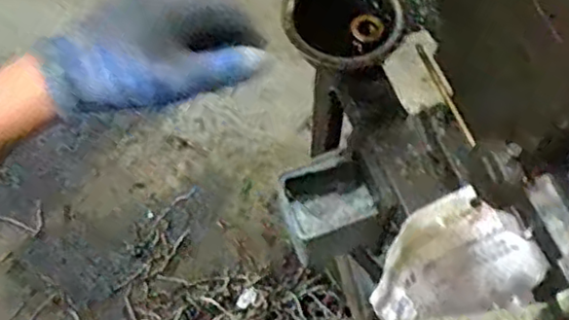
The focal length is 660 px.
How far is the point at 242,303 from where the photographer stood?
1.305 metres

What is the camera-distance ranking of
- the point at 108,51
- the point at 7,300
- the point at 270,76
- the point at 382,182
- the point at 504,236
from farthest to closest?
the point at 270,76, the point at 7,300, the point at 382,182, the point at 504,236, the point at 108,51

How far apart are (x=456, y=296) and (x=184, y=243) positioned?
2.796ft

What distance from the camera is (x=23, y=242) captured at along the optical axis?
141.8 centimetres

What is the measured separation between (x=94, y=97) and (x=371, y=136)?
17.46 inches

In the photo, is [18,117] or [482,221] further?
[482,221]

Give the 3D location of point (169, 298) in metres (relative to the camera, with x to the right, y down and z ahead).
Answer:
(-0.238, 0.285, 1.337)

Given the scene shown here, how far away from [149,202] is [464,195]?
3.166 ft

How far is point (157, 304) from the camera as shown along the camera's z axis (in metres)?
1.330

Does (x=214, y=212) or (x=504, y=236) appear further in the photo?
(x=214, y=212)

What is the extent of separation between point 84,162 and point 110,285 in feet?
0.929

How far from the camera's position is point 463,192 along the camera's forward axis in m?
0.639

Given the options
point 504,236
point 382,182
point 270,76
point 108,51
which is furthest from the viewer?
point 270,76

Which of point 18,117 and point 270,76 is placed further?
point 270,76

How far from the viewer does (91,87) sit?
1.109 ft

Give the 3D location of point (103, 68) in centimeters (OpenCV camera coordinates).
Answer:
(-9.3, -4.7, 33.8)

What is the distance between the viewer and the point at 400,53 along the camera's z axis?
743mm

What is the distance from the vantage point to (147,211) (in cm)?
142.6

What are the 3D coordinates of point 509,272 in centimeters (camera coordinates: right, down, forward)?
(20.5, 10.5, 61.3)

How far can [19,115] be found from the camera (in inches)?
13.38

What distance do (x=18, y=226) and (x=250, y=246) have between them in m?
0.508

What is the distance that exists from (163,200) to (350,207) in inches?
32.75

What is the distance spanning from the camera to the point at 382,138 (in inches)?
28.97
